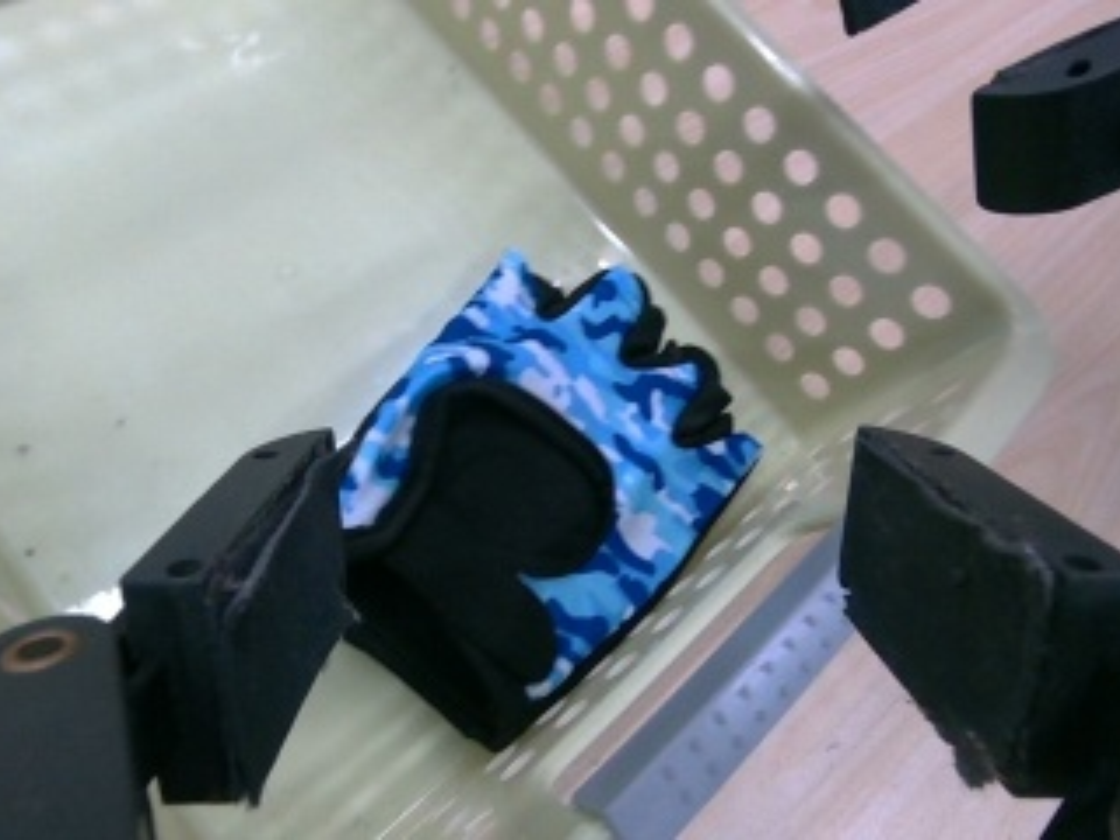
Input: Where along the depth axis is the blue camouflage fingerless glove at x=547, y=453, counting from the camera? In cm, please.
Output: 18.7 cm
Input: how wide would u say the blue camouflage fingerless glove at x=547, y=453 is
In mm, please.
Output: 81 mm
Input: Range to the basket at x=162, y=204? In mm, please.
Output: 219 mm
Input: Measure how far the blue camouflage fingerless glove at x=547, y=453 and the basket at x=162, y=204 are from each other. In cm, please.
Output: 13.6 cm
